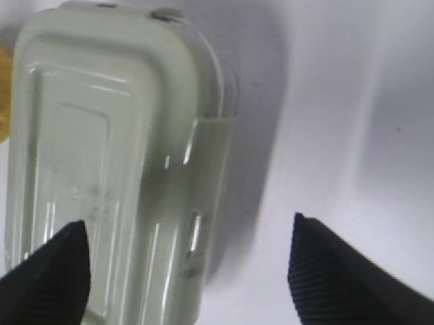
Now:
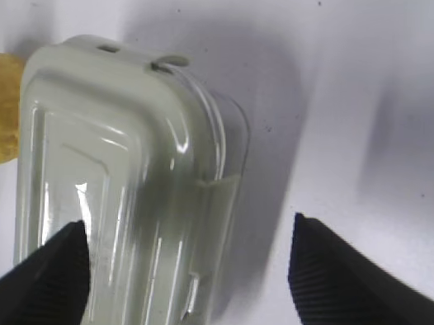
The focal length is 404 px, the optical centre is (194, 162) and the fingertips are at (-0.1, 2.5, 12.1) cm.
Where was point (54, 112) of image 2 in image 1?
[54, 71]
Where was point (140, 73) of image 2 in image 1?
[142, 22]
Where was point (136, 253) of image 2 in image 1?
[141, 196]
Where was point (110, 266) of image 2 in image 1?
[114, 218]
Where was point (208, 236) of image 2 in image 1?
[209, 175]
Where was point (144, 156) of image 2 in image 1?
[149, 100]
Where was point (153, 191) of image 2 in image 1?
[158, 133]
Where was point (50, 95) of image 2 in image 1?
[50, 54]
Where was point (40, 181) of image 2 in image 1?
[36, 145]
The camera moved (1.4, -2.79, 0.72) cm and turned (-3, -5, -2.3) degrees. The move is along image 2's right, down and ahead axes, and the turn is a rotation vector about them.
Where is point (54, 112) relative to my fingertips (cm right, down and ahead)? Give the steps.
In image 1: (54, 71)
Lens distortion: small
With the camera's turn undone = (54, 71) rotated by (3, 5, 2.3) degrees = (95, 46)
Parallax in y = 46 - 112 = -66 px
Pixels from centre = 46 - 162 = -116 px
Depth = (focal length * move down - pixels from centre * move ahead) / parallax = (404 * (-2.79) - (-116) * 0.72) / (-66) = (-1127.16 - (-83.52)) / (-66) = -1043.64 / (-66) = 15.8 cm
Right of the camera = (x - centre x) * depth / focal length = (54 - 194) * 15.8 / 404 = -5.5 cm
Down from the camera = (y - centre y) * depth / focal length = (112 - 162) * 15.8 / 404 = -2.0 cm
From the fingertips = (right, down, depth) - fingertips = (-5.5, -2.0, 15.8) - (-0.1, 2.5, 12.1) = (-5.4, -4.5, 3.7) cm
Is that point where the fingertips would close? no
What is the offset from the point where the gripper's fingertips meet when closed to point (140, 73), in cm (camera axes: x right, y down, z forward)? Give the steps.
In image 1: (142, 22)
Lens distortion: small
With the camera's turn undone = (142, 22) rotated by (3, 5, 2.3) degrees = (183, -2)
Parallax in y = -2 - 73 = -75 px
Pixels from centre = -2 - 162 = -164 px
Depth = (focal length * move down - pixels from centre * move ahead) / parallax = (404 * (-2.79) - (-164) * 0.72) / (-75) = (-1127.16 - (-118.08)) / (-75) = -1009.08 / (-75) = 13.5 cm
Right of the camera = (x - centre x) * depth / focal length = (140 - 194) * 13.5 / 404 = -1.8 cm
Down from the camera = (y - centre y) * depth / focal length = (73 - 162) * 13.5 / 404 = -3.0 cm
From the fingertips = (right, down, depth) - fingertips = (-1.8, -3.0, 13.5) - (-0.1, 2.5, 12.1) = (-1.7, -5.5, 1.4) cm
Is that point where the fingertips would close? no
